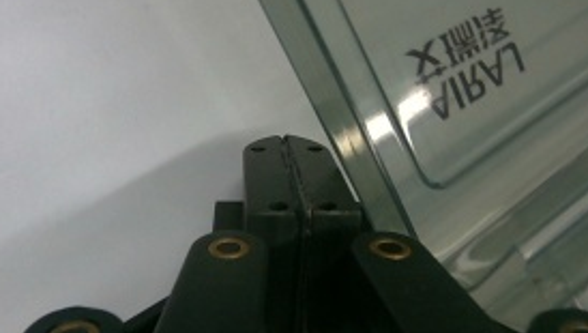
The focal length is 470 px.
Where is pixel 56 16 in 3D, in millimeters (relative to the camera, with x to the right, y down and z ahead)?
(-53, -34, 101)

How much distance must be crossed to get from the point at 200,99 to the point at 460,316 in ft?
0.239

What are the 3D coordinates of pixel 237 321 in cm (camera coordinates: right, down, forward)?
(-0.8, 2.1, 6.1)

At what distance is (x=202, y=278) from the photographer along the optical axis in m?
0.069

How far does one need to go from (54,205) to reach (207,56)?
0.160ft

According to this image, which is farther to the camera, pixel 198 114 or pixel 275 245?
pixel 198 114

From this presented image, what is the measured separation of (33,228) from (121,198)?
0.75 inches

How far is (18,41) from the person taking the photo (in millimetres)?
97

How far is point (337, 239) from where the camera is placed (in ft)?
0.276

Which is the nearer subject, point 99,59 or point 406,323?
point 406,323

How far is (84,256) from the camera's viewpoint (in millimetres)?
94

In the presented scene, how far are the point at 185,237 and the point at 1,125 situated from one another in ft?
0.150

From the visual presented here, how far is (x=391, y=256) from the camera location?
3.06 inches

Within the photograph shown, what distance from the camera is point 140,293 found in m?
0.097

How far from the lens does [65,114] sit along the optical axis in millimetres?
98

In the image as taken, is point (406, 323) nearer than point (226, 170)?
Yes

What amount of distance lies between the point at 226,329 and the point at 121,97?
0.065m

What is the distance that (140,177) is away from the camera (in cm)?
10.1

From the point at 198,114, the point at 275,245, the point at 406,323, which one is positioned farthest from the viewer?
the point at 198,114

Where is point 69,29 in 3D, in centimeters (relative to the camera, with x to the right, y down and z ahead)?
(-5.0, -3.1, 10.2)

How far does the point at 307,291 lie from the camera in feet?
0.279

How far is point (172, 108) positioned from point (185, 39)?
0.67 inches

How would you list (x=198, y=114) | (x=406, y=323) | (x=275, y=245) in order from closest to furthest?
(x=406, y=323), (x=275, y=245), (x=198, y=114)
